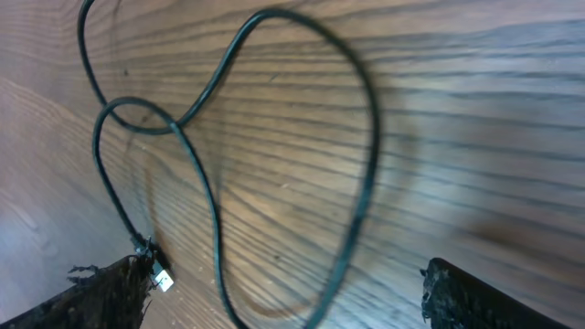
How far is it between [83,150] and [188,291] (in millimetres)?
189

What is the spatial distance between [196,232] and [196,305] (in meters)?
0.052

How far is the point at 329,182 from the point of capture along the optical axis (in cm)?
14.7

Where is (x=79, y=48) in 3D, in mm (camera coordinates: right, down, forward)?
(-209, -113, 290)

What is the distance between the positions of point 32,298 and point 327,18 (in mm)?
504

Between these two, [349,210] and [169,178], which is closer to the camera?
[349,210]

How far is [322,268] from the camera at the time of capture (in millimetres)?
151

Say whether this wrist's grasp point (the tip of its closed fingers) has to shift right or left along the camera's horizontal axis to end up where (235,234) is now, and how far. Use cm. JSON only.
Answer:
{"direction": "left", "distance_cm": 3.3}

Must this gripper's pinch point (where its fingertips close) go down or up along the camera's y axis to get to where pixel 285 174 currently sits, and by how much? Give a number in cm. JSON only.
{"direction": "up", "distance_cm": 2.9}

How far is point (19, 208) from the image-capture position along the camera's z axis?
408 mm

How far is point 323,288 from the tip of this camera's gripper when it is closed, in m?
0.065

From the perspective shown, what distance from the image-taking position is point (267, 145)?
0.548 feet

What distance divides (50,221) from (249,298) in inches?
12.12

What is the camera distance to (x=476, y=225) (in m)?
0.113

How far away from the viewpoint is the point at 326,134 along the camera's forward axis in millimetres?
147

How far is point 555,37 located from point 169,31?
0.215 m

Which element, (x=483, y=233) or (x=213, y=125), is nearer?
(x=483, y=233)

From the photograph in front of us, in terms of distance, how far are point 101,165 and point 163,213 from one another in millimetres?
89

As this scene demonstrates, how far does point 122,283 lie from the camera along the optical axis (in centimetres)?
7.8

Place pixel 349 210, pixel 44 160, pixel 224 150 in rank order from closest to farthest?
pixel 349 210 < pixel 224 150 < pixel 44 160

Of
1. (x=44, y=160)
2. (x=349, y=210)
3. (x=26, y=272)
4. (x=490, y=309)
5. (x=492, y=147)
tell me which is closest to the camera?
(x=490, y=309)

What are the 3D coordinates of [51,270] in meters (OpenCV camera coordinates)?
(-0.284, 0.128, 0.350)

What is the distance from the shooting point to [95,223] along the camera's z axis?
0.284 m

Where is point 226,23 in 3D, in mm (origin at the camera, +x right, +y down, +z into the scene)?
(-39, -86, 181)

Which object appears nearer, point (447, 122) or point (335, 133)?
point (447, 122)

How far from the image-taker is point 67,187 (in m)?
0.318

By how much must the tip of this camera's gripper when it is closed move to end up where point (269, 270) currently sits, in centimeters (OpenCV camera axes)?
(-1.2, 2.6, 7.4)
